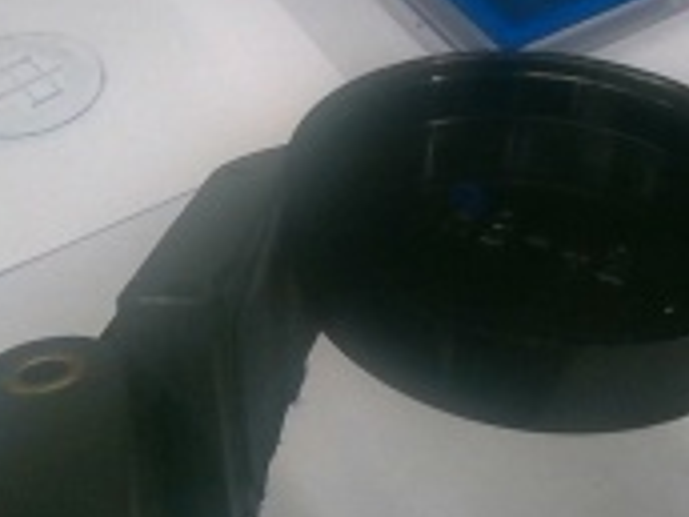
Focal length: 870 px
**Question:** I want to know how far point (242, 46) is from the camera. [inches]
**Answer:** 9.7 inches

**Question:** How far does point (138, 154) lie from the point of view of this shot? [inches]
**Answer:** 8.7 inches

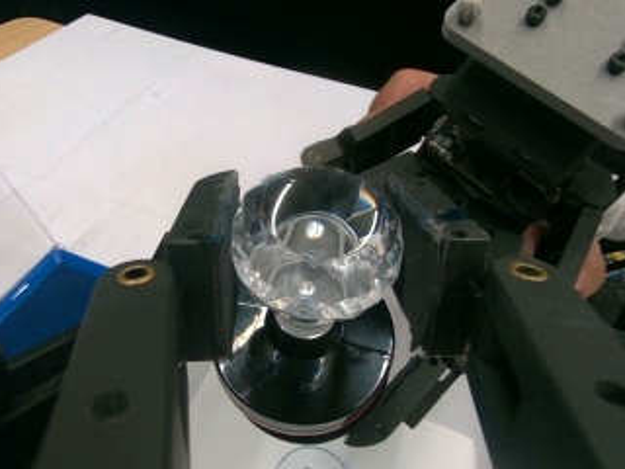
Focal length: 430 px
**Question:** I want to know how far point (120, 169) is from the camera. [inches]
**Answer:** 13.2 inches

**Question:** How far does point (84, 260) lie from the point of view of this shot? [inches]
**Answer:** 9.8 inches

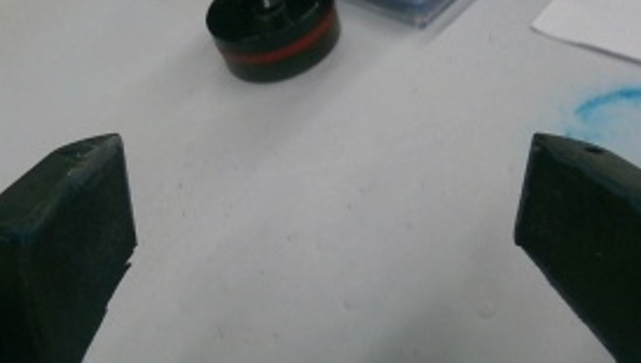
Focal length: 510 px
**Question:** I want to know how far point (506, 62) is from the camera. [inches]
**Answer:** 7.2 inches

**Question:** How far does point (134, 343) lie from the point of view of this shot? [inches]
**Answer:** 6.0 inches

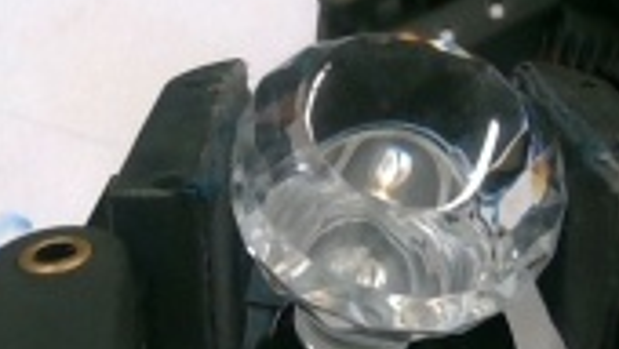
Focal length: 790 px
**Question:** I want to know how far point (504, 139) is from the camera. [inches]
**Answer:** 3.4 inches

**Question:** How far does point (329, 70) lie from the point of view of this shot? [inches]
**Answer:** 3.4 inches

